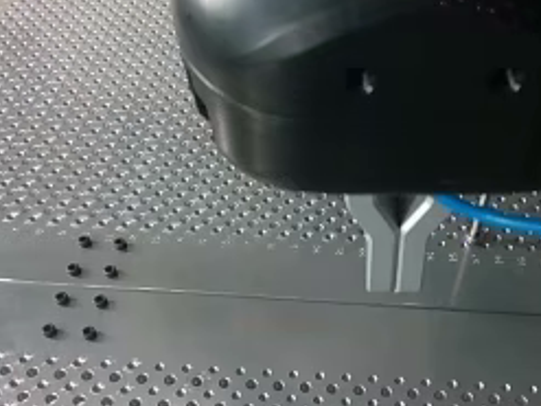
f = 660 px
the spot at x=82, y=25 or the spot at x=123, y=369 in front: the spot at x=123, y=369
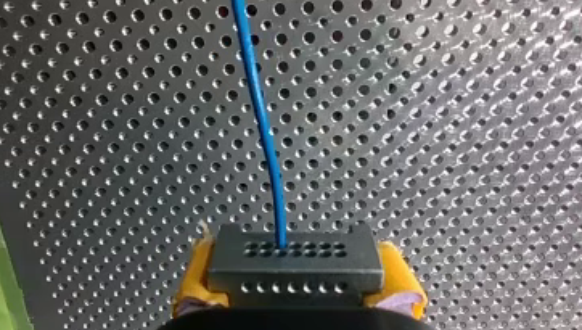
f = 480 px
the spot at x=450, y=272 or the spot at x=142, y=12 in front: the spot at x=142, y=12
